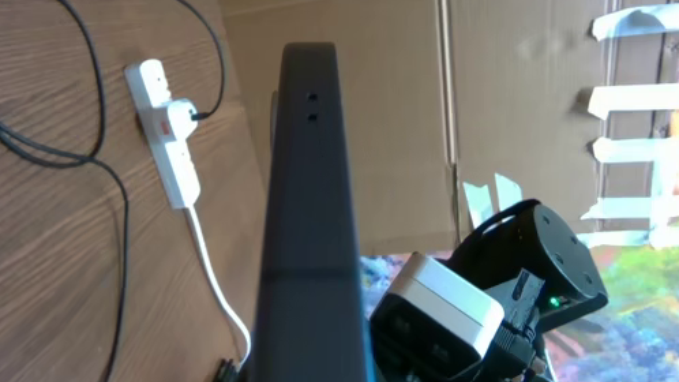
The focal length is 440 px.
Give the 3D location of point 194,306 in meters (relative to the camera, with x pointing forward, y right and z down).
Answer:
(0.662, -0.220, 0.174)

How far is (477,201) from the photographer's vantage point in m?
1.01

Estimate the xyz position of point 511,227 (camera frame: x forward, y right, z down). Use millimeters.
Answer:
(249, 94, 20)

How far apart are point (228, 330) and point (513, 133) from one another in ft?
2.26

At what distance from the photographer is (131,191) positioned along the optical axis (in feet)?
1.77

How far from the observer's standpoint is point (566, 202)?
99.7cm

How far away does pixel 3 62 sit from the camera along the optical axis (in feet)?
1.23

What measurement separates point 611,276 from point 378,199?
0.58 m

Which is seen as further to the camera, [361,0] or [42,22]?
[361,0]

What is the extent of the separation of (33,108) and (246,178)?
0.54 metres

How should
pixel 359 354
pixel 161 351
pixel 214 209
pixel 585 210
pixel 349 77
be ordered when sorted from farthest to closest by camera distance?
pixel 585 210, pixel 349 77, pixel 214 209, pixel 161 351, pixel 359 354

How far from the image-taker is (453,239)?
1.06 m

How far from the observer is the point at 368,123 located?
0.96 m

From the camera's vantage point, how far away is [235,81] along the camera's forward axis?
3.061 ft

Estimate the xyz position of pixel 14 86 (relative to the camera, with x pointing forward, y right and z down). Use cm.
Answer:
(38.2, -29.5, -9.4)

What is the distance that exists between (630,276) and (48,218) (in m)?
1.17

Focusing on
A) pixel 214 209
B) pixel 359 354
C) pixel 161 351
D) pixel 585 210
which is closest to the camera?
pixel 359 354

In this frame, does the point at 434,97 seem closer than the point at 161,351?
No

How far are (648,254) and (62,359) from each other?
1.15 m

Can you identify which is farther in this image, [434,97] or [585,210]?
[585,210]

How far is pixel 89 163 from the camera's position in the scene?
468 millimetres

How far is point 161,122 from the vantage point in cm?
56.1

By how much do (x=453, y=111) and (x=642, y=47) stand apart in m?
0.36
